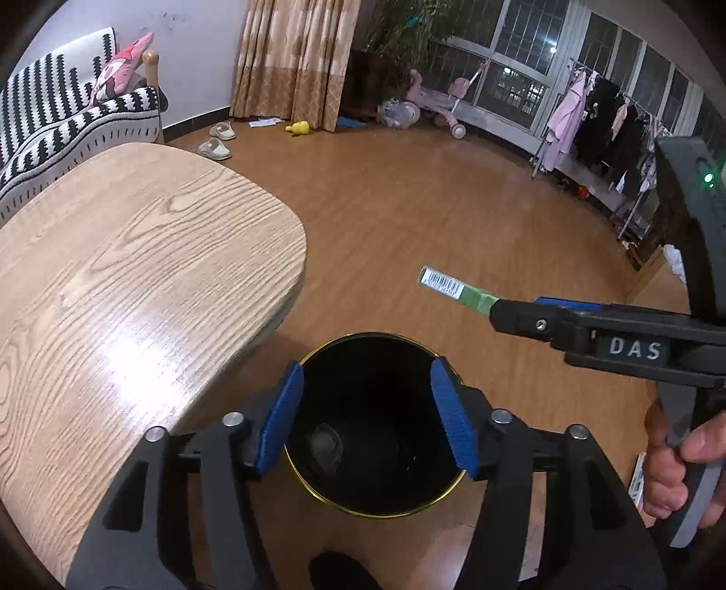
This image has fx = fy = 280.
In the comparison between the light wooden table located at (127, 282) and the pink tricycle located at (436, 105), the closer to the camera is the light wooden table.
The light wooden table located at (127, 282) and the pink tricycle located at (436, 105) sit about 2.77m from each other.
The range from the camera to point (350, 77) is 1.69m.
The box located at (449, 286) lies at roughly 0.18m from the camera.
Point (337, 404) appears at a camera distance of 0.48m.
Looking through the camera, point (285, 229) is about 0.20m away.
The camera sees point (432, 330) at a depth of 0.72m.
